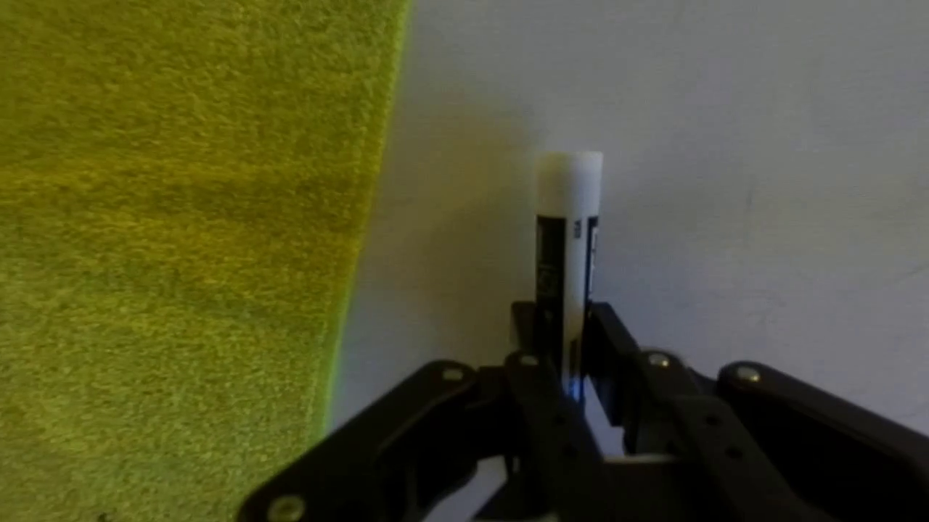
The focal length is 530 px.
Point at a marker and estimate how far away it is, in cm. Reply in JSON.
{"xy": [569, 169], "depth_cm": 14.3}
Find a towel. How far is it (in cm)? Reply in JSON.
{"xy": [194, 109], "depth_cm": 17.1}
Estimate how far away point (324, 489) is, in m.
0.09
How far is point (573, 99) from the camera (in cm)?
16.6
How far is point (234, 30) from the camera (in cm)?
16.5
